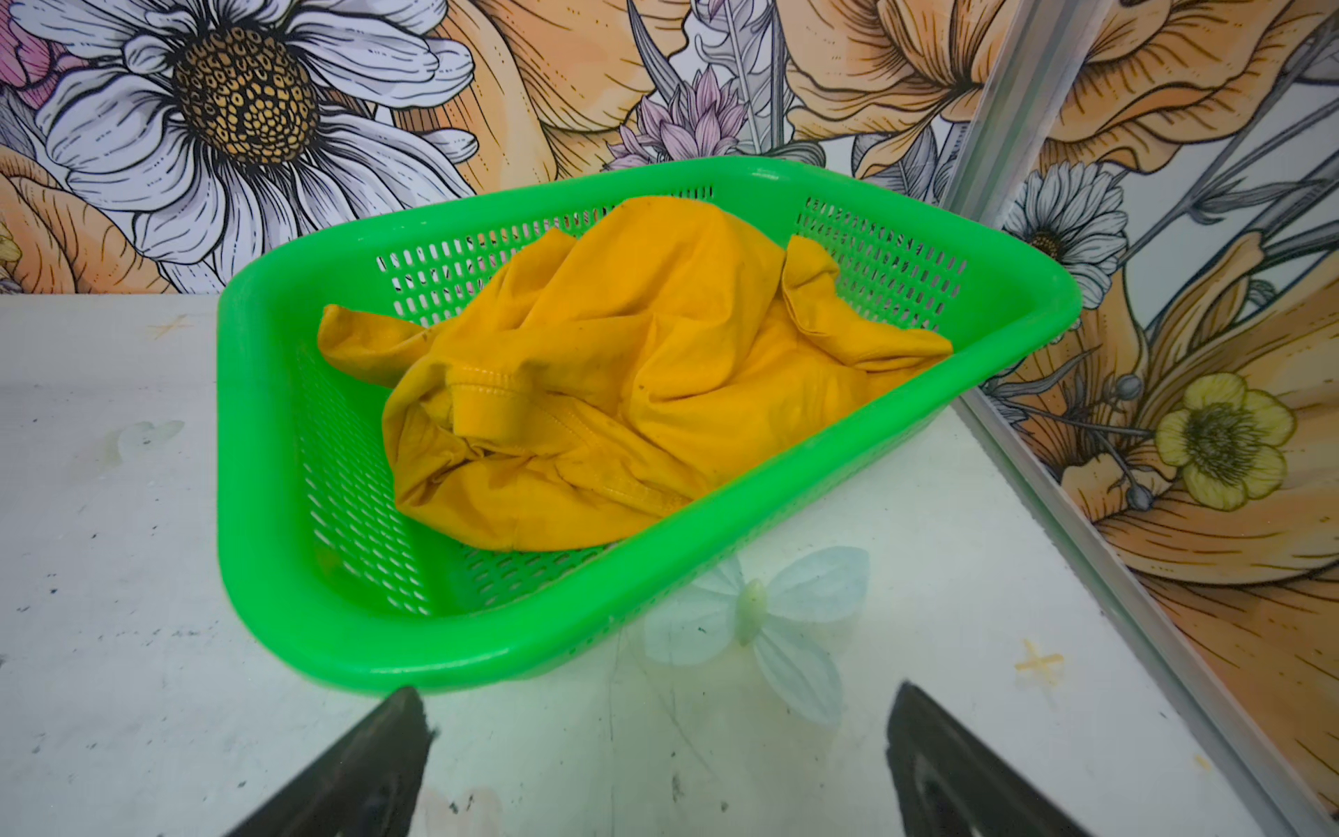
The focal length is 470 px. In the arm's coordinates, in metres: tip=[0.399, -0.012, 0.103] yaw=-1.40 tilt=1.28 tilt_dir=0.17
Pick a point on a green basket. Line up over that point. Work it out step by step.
Green basket: at (300, 507)
Going straight down, the gripper lands at: (649, 818)
Gap right in the image ≈ -0.102 m
Gap up in the image ≈ 0.054 m
Image right, in the arm's axes = (cos(yaw), sin(yaw)) = (cos(-1.40), sin(-1.40)) = (0.170, -0.985)
Image up, in the arm's axes = (-sin(yaw), cos(yaw)) = (0.985, 0.170)
Move = gap right × image right + gap up × image up = -0.102 × (0.170, -0.985) + 0.054 × (0.985, 0.170) = (0.036, 0.110) m
Target = tip + move = (0.399, -0.012) + (0.036, 0.110) = (0.435, 0.098) m
Distance to move = √(0.036² + 0.110²) = 0.116 m
Already lined up (within 0.02 m)? 0.116 ≥ 0.02, so no
